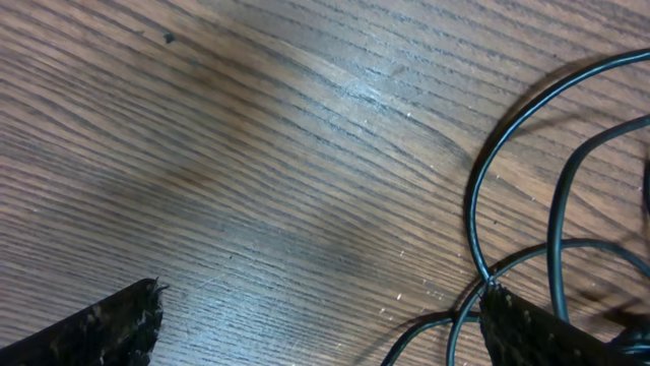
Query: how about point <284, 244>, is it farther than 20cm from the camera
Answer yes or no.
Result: no
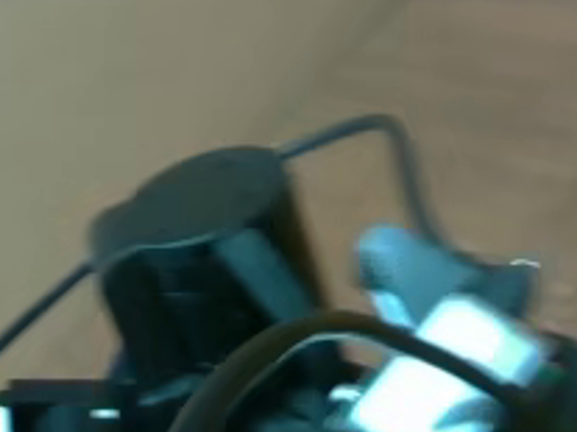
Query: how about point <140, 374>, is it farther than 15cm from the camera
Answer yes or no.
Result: yes
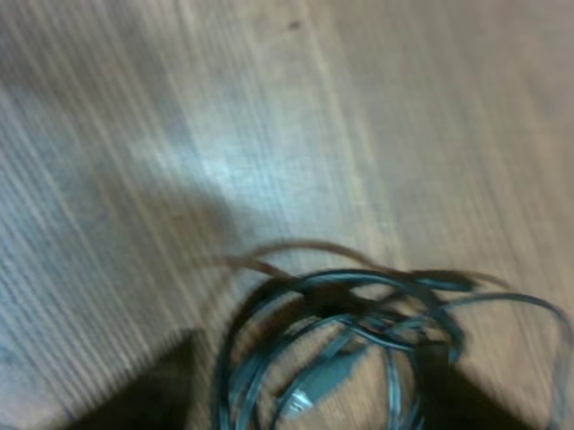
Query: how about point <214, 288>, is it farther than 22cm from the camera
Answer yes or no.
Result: no
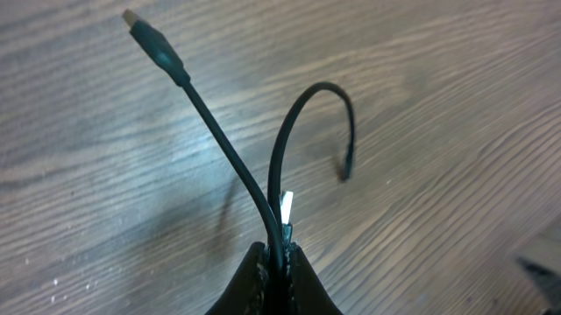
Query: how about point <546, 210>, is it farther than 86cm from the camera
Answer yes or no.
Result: no
